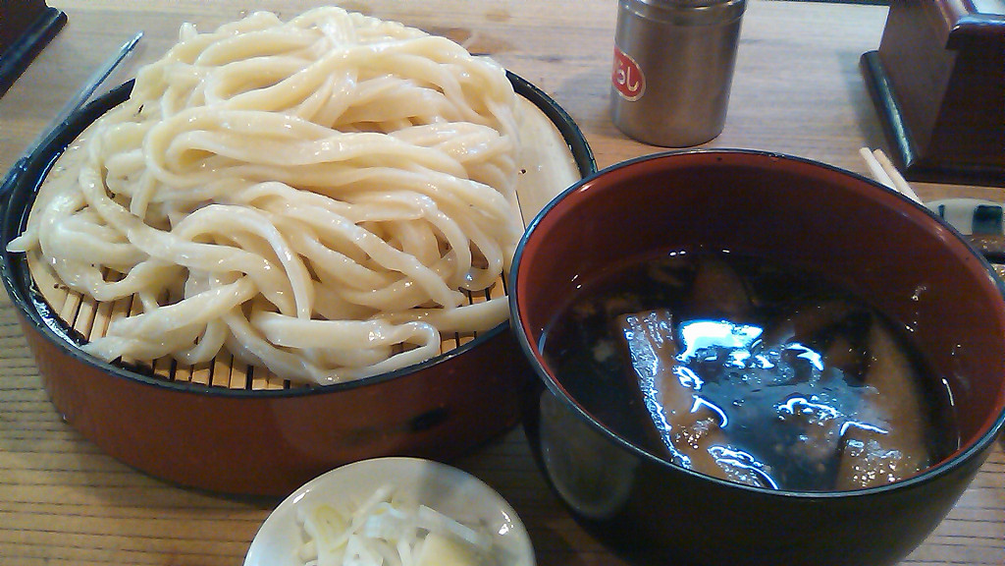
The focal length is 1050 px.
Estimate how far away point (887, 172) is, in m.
0.516
